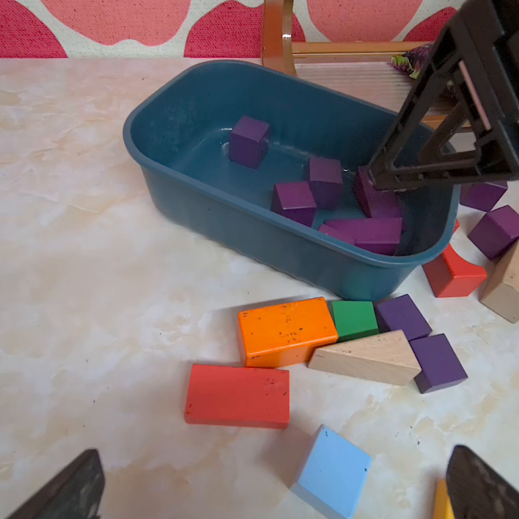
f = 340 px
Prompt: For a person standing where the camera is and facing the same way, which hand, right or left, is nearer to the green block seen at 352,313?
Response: Right

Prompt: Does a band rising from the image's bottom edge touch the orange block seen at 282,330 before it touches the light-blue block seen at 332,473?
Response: No

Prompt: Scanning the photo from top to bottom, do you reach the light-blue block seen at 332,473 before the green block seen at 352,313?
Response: No

